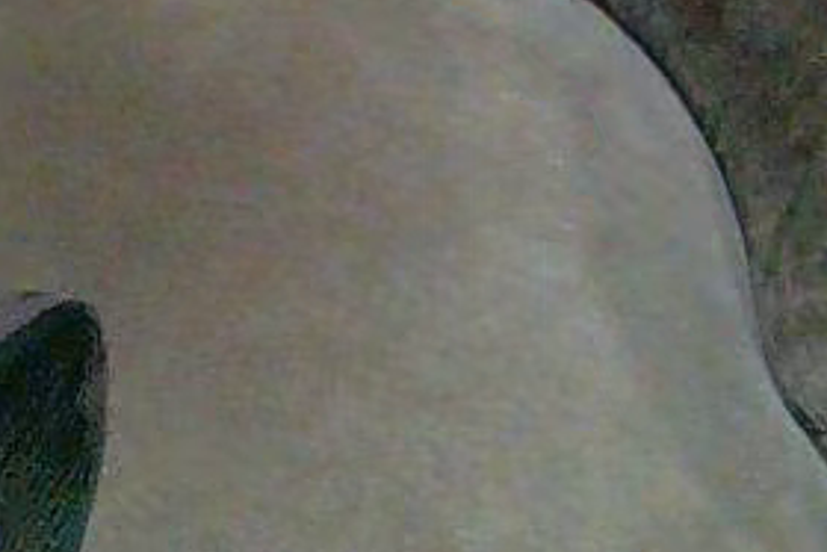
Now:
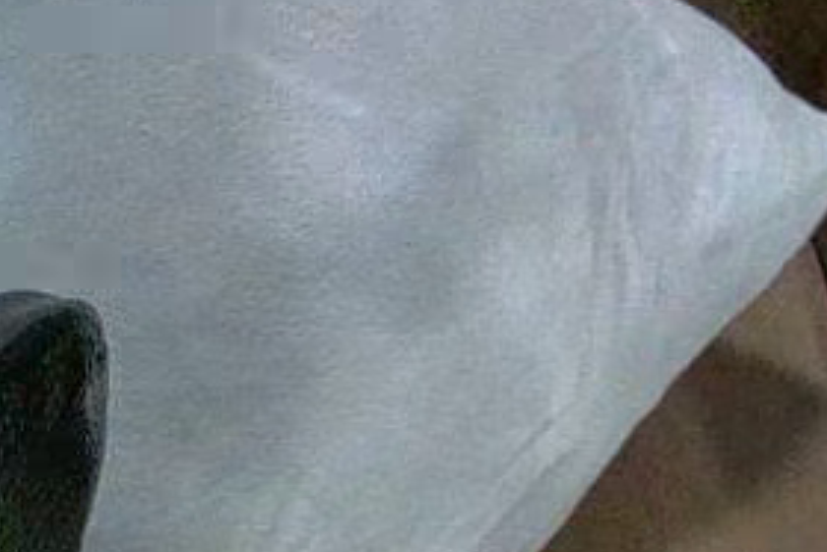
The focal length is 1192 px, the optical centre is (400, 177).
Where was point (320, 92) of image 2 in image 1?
moved
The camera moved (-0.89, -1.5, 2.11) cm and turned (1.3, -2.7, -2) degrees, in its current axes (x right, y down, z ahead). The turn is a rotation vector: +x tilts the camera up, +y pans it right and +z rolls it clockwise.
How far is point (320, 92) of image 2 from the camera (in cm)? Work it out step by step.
Same point in image 1: it moved, so can't triangulate
Depth by eye ≈ 25.3 cm
